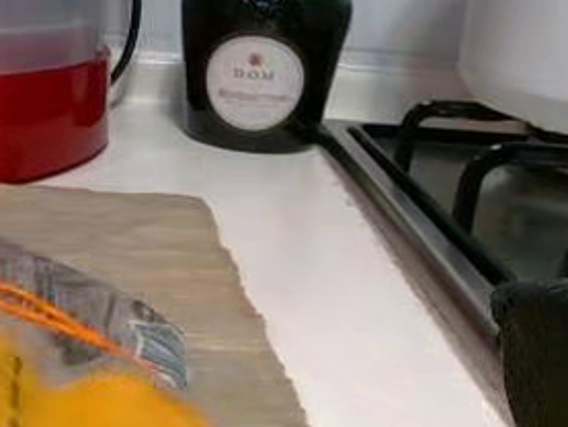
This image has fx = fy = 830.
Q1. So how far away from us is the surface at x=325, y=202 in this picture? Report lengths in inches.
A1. Approx. 16.8 inches

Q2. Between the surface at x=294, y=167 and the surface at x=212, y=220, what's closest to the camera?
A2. The surface at x=212, y=220

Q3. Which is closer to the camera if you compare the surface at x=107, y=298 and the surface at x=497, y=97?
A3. The surface at x=107, y=298

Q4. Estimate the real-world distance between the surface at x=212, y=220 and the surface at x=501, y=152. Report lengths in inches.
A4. Approx. 5.2 inches

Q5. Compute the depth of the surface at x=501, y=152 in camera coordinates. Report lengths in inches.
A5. Approx. 15.1 inches

